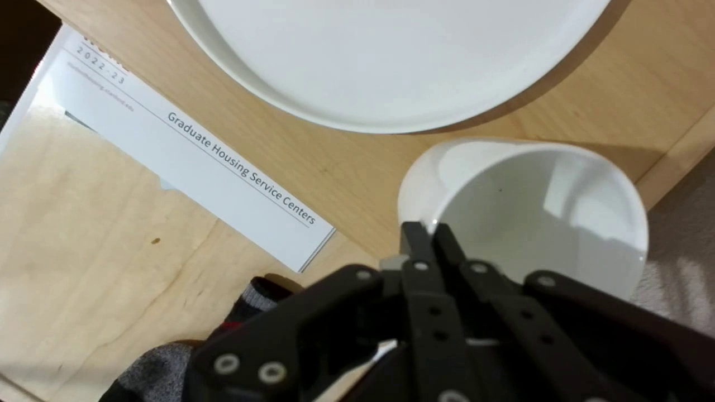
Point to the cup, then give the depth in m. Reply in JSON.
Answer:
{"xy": [547, 224], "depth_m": 0.214}

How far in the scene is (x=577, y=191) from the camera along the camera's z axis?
0.634 ft

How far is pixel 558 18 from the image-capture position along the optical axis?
21.9cm

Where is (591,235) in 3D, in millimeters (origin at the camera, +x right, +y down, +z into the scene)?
(109, 15, 191)

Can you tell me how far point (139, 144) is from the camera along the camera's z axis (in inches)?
11.17

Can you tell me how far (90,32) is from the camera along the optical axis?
0.785 ft

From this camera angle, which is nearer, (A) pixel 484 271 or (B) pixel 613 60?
(A) pixel 484 271

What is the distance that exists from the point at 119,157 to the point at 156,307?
0.118 metres

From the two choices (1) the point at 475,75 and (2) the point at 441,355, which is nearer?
(2) the point at 441,355

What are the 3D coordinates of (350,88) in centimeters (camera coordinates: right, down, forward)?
(-0.4, -6.6, 23.5)

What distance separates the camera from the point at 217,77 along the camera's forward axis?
24.3 cm

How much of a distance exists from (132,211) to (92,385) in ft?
0.527

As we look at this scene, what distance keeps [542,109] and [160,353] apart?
1.050 feet

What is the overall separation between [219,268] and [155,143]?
0.101 m

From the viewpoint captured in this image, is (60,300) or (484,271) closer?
(484,271)

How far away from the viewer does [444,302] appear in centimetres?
10.2

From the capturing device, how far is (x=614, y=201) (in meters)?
0.175

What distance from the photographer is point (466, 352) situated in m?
0.084
